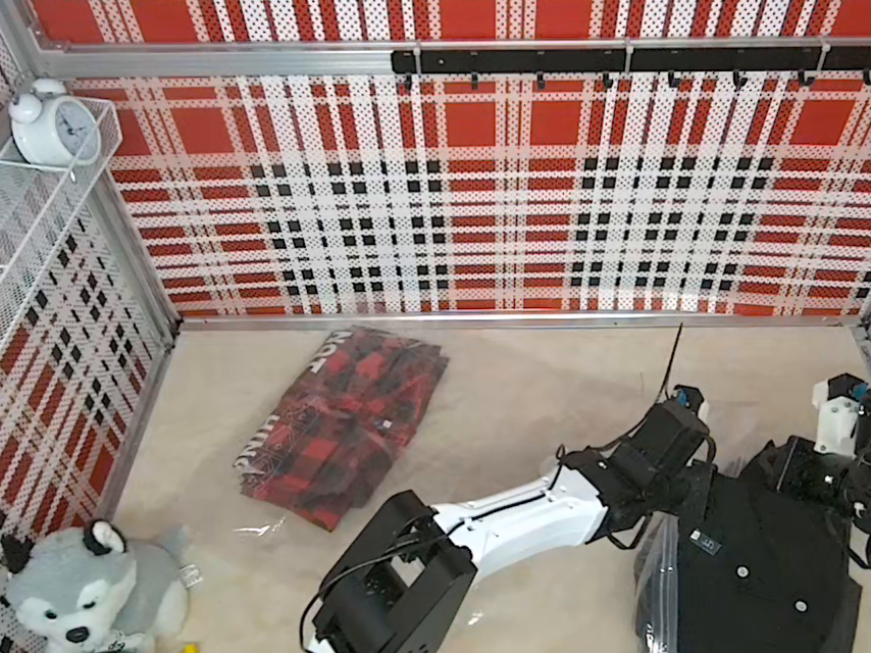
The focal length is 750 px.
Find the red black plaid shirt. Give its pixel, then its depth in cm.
(322, 446), 103.9 cm
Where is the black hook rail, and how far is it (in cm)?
(808, 62), 90.4 cm
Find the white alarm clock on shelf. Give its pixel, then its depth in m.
(51, 126), 0.813 m
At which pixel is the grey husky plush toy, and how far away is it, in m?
(90, 589), 0.743 m
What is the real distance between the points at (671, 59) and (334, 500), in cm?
70.1
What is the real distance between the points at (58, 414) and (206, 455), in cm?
19.2
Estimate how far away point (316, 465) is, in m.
1.014
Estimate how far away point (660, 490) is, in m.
0.786
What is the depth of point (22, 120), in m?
0.806
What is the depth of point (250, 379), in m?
1.179
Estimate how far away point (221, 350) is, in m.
1.214
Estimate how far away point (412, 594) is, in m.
0.556
